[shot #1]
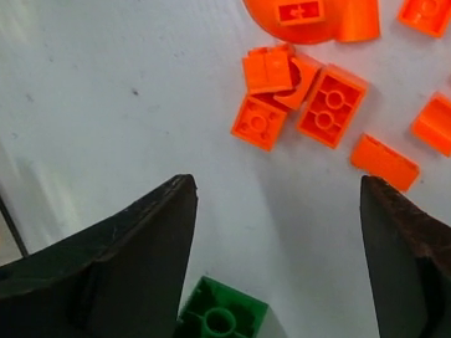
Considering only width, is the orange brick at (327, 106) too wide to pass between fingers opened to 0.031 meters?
No
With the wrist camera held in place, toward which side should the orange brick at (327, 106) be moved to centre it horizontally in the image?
Left
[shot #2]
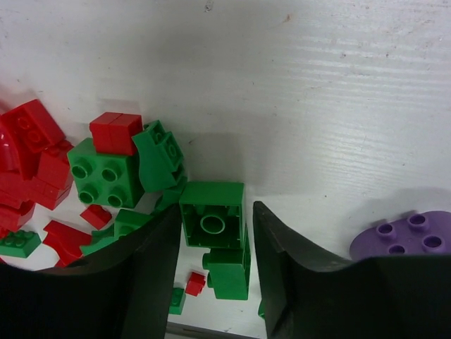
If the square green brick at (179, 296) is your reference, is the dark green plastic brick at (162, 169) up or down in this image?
Up
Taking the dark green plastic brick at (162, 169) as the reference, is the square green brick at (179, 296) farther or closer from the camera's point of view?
Farther
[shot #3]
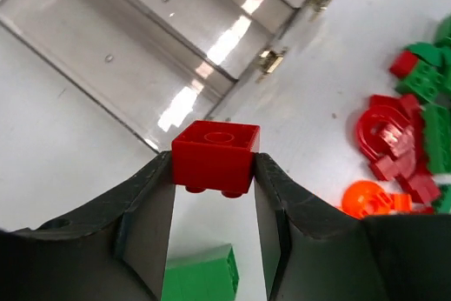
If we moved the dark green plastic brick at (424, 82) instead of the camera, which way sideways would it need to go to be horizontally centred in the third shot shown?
Left
